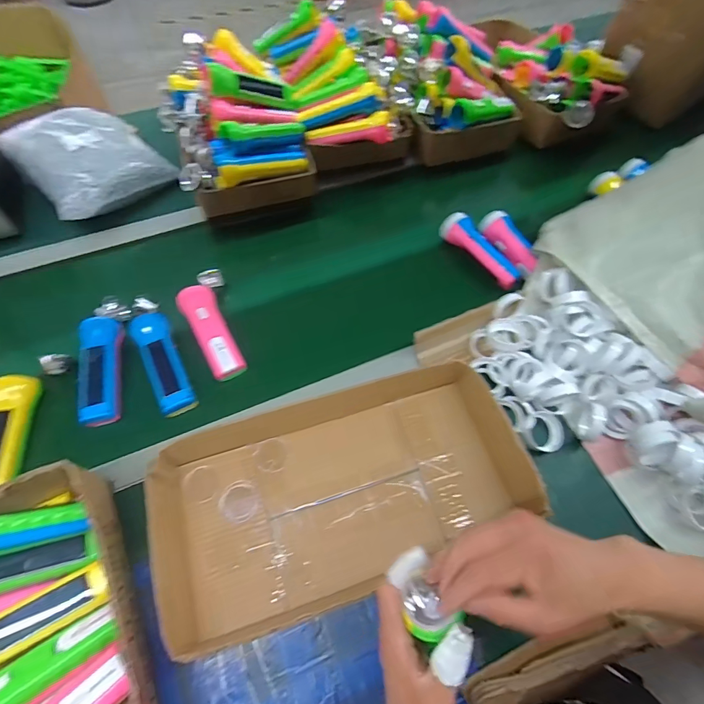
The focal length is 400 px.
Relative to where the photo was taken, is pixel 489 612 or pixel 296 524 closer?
pixel 489 612

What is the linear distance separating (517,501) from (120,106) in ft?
8.226

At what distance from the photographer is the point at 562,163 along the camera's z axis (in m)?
0.872

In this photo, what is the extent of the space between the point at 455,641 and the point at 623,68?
3.693ft

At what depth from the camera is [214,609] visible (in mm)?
436

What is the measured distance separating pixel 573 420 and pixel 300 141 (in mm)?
663

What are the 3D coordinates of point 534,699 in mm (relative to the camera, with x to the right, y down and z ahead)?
(184, 349, 404)

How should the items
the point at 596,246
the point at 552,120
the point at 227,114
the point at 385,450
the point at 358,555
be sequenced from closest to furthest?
1. the point at 358,555
2. the point at 385,450
3. the point at 596,246
4. the point at 227,114
5. the point at 552,120

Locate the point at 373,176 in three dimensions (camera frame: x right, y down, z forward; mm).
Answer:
(47, -374, 857)

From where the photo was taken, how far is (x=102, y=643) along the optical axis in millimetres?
394

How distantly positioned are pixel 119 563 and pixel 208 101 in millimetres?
739

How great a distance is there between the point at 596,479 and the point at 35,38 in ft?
5.956

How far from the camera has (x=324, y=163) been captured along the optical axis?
754 millimetres

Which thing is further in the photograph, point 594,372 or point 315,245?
point 315,245

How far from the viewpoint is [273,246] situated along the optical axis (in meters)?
0.936

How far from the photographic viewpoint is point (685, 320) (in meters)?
0.556

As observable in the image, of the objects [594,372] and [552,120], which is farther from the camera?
[552,120]

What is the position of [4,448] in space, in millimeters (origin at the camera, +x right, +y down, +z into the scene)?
(-441, 122, 510)

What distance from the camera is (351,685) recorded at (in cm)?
42.2

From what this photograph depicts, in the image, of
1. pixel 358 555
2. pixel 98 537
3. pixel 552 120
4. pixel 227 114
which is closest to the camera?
pixel 98 537

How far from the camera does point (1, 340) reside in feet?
2.531

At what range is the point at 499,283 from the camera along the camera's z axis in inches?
26.67

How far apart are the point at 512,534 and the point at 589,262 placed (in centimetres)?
51.1
